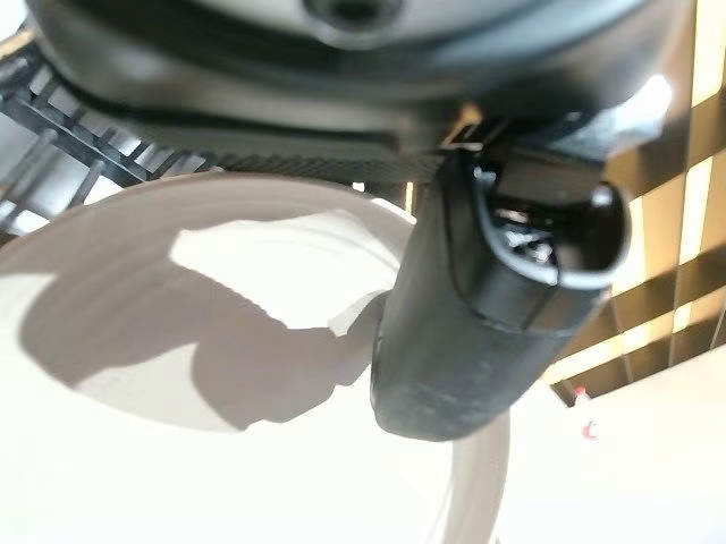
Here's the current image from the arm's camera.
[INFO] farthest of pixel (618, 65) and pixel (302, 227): Pixel (302, 227).
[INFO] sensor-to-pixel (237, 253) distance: 13.0 cm.
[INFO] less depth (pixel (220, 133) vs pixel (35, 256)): Pixel (220, 133).
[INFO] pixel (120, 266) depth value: 12.5 cm.
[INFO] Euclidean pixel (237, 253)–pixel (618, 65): 12.1 cm.
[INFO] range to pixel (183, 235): 12.6 cm.
